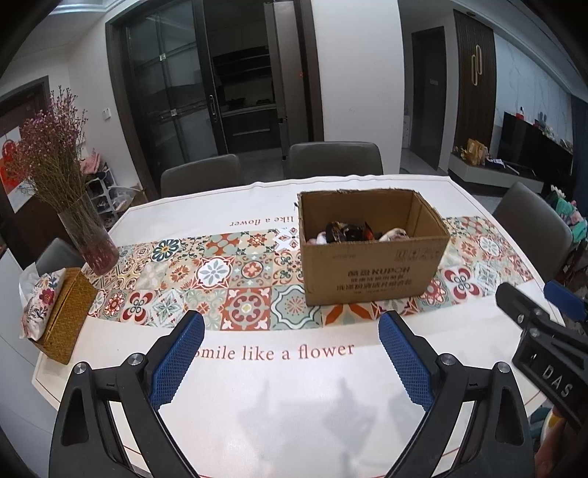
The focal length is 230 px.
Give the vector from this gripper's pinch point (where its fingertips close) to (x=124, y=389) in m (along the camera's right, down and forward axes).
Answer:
(-0.056, 0.012, -0.081)

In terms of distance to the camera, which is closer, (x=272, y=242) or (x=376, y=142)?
(x=272, y=242)

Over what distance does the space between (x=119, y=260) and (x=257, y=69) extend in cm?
354.3

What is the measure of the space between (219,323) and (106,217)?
2040 millimetres

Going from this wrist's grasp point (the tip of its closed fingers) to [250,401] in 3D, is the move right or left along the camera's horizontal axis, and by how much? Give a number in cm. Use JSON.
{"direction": "left", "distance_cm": 6.2}

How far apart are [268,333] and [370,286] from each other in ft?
0.633

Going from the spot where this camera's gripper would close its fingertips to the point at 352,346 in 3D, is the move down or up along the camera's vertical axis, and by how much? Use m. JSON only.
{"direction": "down", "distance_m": 0.123}

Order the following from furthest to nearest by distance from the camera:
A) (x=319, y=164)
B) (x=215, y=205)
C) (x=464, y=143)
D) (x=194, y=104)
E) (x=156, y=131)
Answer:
1. (x=464, y=143)
2. (x=156, y=131)
3. (x=194, y=104)
4. (x=319, y=164)
5. (x=215, y=205)

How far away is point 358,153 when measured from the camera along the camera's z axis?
807 millimetres

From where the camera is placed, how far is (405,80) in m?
2.649

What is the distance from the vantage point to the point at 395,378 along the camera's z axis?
11.21 inches

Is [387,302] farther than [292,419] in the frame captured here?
Yes

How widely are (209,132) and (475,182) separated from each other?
282.2cm

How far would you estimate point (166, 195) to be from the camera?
854mm

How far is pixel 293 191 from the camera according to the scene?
0.751 meters

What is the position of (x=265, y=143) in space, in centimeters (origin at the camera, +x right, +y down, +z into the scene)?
(-41.0, -171.7, 333.0)

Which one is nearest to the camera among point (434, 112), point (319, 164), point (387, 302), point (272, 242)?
point (387, 302)

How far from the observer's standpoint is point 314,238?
0.475 meters

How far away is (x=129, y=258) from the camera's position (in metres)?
0.578

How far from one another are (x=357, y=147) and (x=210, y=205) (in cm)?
60.2

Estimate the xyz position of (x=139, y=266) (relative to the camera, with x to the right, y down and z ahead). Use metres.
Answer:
(-0.438, 0.045, 0.546)

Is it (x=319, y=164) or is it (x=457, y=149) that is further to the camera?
(x=457, y=149)

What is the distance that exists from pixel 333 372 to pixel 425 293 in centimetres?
24.1

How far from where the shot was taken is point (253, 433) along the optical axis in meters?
0.245

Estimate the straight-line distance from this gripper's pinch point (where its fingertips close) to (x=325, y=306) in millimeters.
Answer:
289

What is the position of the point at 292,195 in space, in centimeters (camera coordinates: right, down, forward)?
(0.4, -18.1, 73.2)

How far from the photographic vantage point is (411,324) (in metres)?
0.350
